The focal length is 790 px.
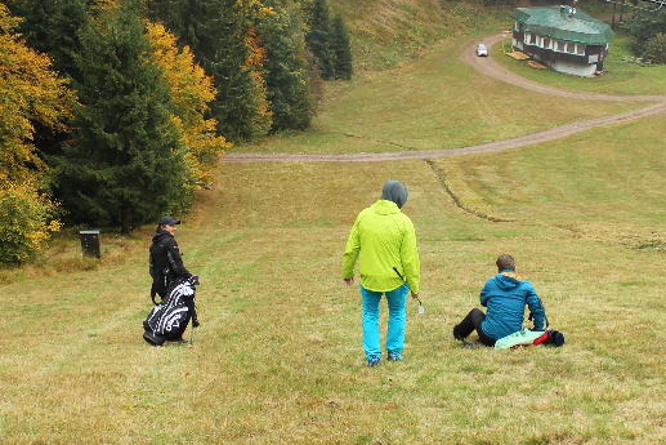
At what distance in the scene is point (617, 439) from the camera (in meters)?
7.89

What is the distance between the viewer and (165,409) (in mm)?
10335

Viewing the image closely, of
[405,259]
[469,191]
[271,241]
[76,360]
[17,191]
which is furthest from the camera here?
[469,191]

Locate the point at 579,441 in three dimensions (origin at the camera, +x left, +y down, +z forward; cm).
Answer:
(-254, 226, 793)

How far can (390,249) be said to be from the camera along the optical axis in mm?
11416

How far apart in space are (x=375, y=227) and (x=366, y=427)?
11.3 feet

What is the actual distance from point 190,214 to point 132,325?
28.7 meters

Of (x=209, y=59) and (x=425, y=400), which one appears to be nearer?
(x=425, y=400)

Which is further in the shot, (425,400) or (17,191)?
(17,191)

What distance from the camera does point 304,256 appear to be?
31438mm

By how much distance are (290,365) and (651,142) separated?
205 feet

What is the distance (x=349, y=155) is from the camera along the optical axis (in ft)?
206

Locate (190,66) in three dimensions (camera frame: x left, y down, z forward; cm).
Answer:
(856, -941, 4893)

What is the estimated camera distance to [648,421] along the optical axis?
27.7 feet

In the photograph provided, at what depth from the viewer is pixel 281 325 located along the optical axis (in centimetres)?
1646

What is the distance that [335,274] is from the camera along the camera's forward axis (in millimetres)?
26033

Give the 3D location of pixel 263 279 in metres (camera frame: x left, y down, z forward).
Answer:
(2.22, 1.85, 25.88)

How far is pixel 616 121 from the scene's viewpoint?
7490cm

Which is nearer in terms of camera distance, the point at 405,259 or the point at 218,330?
the point at 405,259

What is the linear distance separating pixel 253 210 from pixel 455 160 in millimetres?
20656

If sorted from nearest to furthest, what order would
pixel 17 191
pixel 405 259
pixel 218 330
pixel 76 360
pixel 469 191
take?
1. pixel 405 259
2. pixel 76 360
3. pixel 218 330
4. pixel 17 191
5. pixel 469 191

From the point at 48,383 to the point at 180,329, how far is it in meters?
3.25

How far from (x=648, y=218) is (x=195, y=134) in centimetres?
2645
